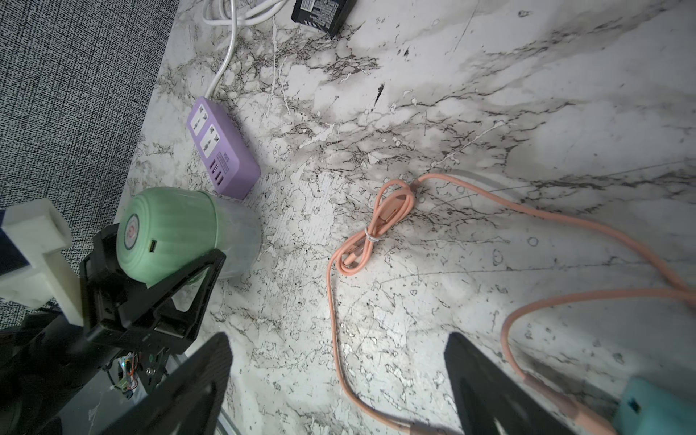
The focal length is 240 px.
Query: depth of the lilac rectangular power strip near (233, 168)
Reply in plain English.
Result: I'd estimate 0.288 m.
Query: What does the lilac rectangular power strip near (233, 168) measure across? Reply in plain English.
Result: 0.059 m
